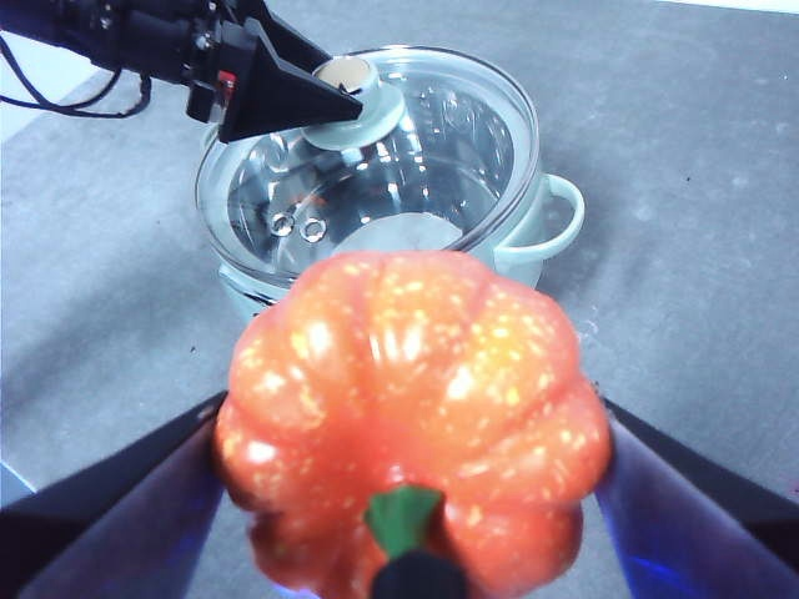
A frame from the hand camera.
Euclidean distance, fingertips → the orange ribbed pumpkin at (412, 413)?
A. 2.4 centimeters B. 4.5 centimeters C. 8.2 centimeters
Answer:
B
